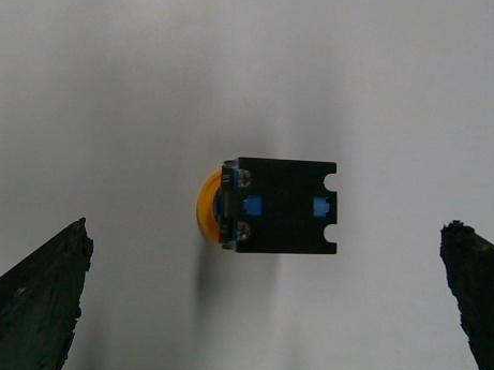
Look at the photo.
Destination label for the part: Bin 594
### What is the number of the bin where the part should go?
The part should go in bin 594.

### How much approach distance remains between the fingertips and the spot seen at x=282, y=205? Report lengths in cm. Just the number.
2.9

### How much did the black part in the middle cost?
Can't tell from the photo

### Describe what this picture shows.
A small black part with blue patches and a rounded orange-yellow piece at its left sits on a plain pale grey surface, between two dark gripper fingers.

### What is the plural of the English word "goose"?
The plural of "goose" is "geese".

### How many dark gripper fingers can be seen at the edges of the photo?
Two

